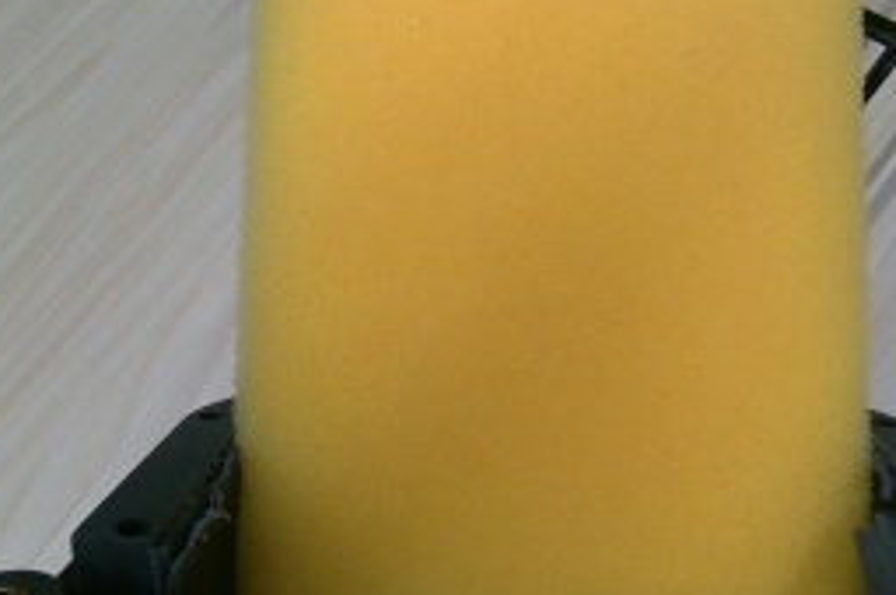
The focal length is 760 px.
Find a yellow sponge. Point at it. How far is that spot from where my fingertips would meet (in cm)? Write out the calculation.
Where the fingertips would meet: at (533, 456), depth ≈ 11.4 cm
Yellow sponge: at (554, 362), depth ≈ 8.1 cm
Ahead = object depth − fingertip depth = 8.1 − 11.4 = -3.3 cm
Right of the fingertips ≈ -0.1 cm
Down from the fingertips ≈ -1.2 cm
Straight-line distance = √(ahead² + right² + down²) = √((-3.3)² + (-0.1)² + (-1.2)²) = 3.5 cm
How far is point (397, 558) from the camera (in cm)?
8.0
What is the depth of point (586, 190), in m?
0.082
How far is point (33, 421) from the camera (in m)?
0.264
